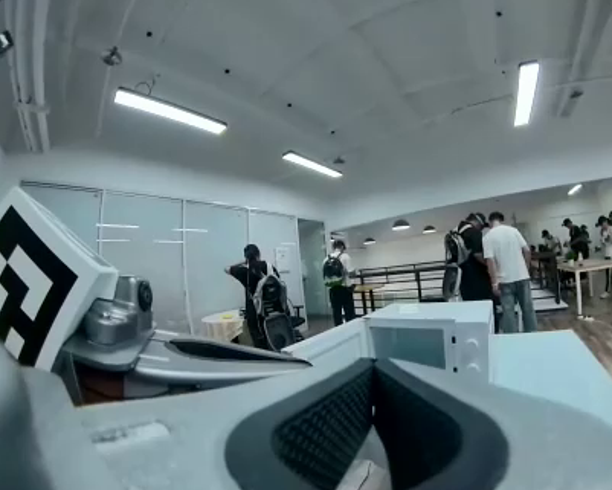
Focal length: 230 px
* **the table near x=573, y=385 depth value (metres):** 0.31
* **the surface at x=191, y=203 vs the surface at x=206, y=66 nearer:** surface at x=206, y=66
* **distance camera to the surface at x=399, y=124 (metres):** 3.59
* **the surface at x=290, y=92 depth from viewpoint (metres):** 3.03
